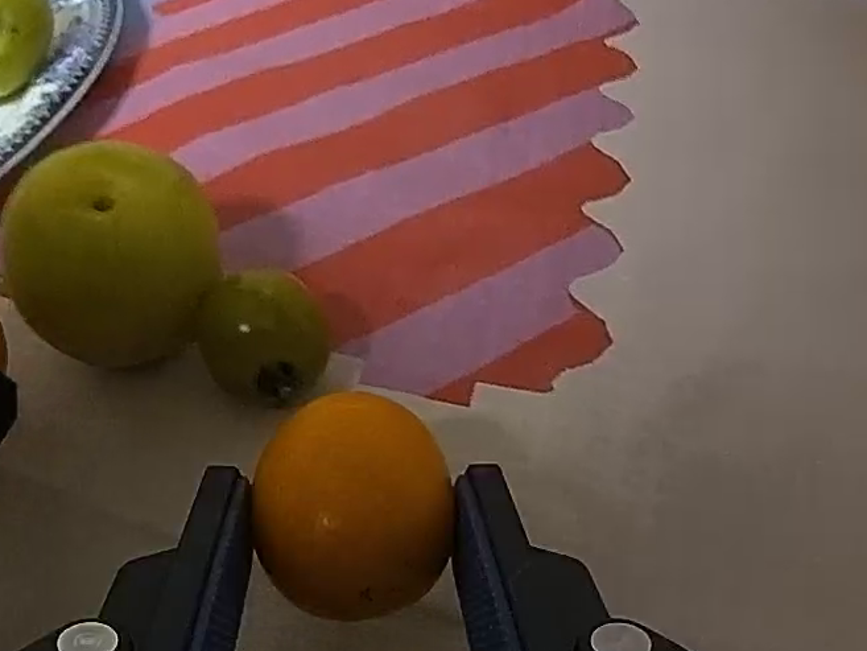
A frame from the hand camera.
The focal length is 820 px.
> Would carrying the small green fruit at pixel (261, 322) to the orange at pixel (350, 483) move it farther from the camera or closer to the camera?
closer
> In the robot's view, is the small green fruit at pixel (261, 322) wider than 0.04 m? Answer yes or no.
No
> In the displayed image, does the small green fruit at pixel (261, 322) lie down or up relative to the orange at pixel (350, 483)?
up
